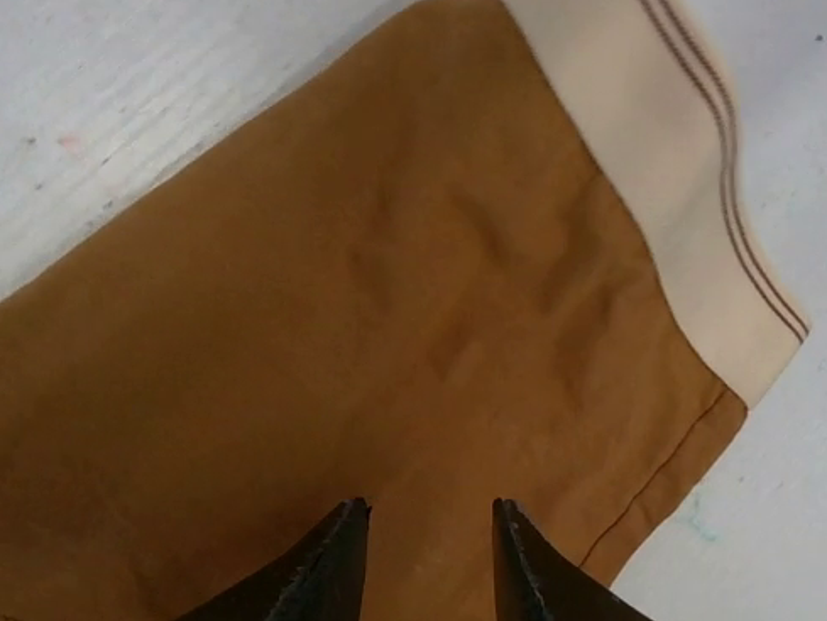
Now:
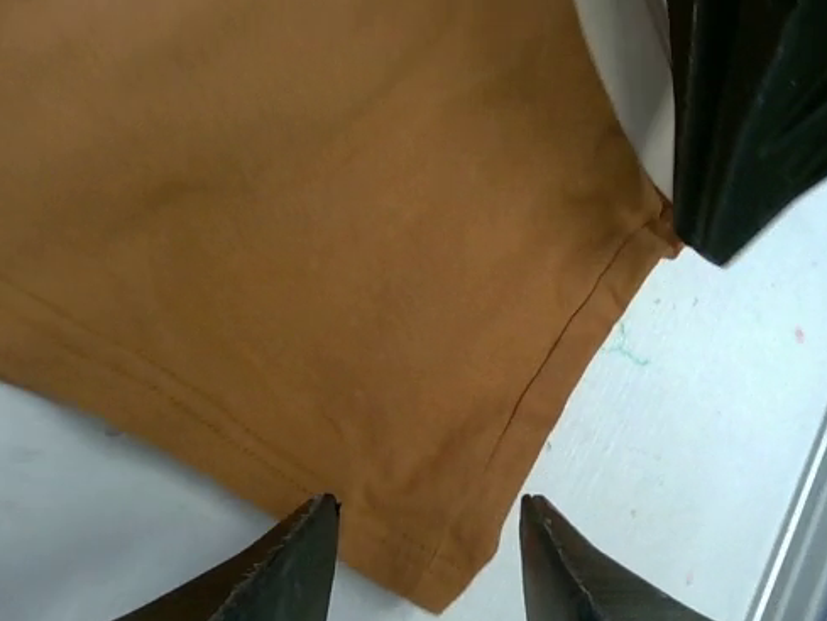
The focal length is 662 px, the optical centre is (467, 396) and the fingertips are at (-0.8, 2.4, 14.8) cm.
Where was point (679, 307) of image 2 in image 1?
[763, 488]
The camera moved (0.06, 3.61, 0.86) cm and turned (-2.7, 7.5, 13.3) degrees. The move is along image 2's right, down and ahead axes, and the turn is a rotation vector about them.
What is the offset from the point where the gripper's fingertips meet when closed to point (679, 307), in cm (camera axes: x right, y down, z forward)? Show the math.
In image 1: (763, 488)
Lens distortion: small
Corrected for the turn = (763, 488) rotated by (2.7, -7.5, -13.3) degrees = (673, 396)
Shift in y = 396 − 307 = 89 px
Pixels from centre = 396 − 396 = 0 px
Depth = (focal length × move down − pixels from centre × move ahead) ÷ shift = (662 × 3.61 − 0 × 0.86) ÷ 89 = (2389.82 − 0) ÷ 89 = 2389.82 ÷ 89 = 26.9 cm
Right of the camera = (x − centre x) × depth ÷ focal length = (679 − 467) × 26.9 ÷ 662 = 8.6 cm
Down from the camera = (y − centre y) × depth ÷ focal length = (307 − 396) × 26.9 ÷ 662 = -3.6 cm
Offset = (right, down, depth) − fingertips = (8.6, -3.6, 26.9) − (-0.8, 2.4, 14.8) = (9.4, -6.0, 12.1) cm
Between the fingers? no
